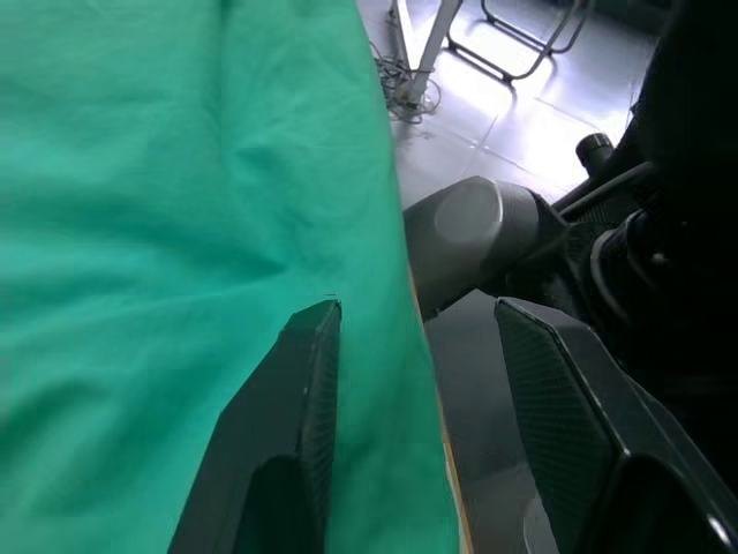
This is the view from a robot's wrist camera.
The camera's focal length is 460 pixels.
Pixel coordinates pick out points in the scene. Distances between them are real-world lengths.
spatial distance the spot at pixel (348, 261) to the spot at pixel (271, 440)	6.2 centimeters
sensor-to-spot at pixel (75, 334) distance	9.3 centimeters
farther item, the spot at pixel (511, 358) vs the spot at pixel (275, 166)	the spot at pixel (275, 166)
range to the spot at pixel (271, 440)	6.2 centimeters
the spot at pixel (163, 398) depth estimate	8.9 centimeters
